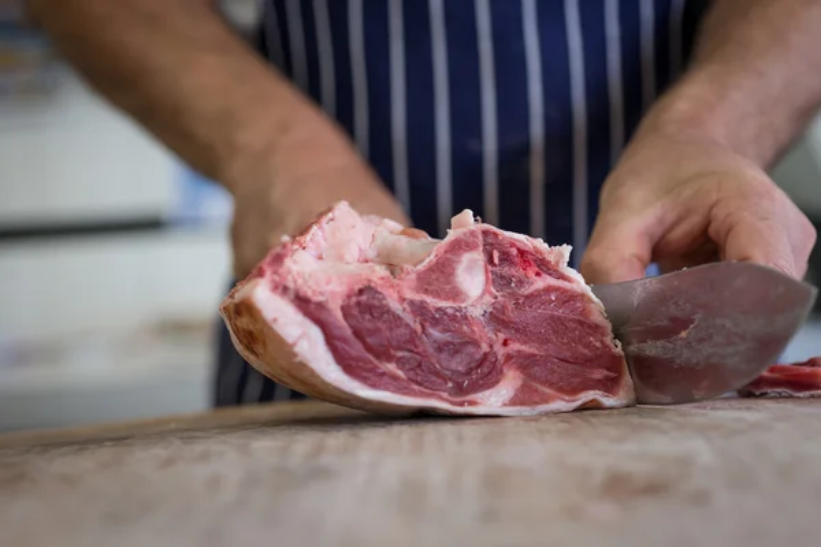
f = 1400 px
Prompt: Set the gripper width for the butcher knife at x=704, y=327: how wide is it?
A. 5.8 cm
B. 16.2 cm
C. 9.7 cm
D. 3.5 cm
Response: A

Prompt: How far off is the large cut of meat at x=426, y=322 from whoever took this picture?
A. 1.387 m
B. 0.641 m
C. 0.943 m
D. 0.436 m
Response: B

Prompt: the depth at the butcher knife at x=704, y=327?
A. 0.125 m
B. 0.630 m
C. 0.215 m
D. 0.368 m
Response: B

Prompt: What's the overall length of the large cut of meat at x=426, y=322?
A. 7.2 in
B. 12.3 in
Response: A

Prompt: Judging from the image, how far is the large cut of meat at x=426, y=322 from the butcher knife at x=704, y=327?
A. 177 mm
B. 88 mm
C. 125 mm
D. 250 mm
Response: C

